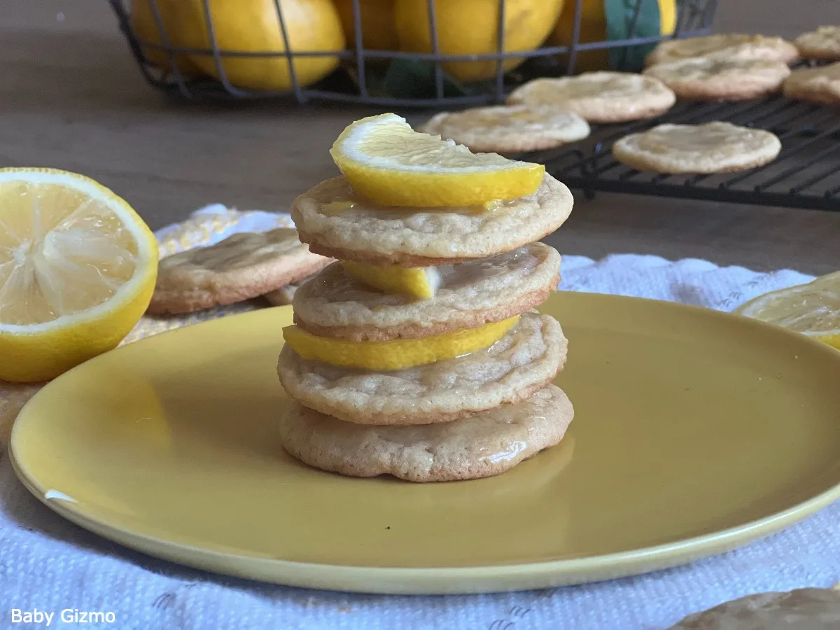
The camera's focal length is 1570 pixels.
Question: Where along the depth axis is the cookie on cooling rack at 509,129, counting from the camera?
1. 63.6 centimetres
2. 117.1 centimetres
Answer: 1.

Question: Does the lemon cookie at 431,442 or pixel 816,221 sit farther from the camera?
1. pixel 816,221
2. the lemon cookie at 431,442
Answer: 1.

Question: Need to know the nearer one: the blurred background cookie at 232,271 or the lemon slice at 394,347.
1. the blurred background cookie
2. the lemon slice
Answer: 2.

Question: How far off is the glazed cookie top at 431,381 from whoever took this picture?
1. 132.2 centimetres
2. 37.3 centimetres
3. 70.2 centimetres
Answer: 2.

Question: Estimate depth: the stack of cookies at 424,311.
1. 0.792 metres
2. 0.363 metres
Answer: 2.

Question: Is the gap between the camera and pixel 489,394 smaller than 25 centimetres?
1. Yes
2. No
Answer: 2.

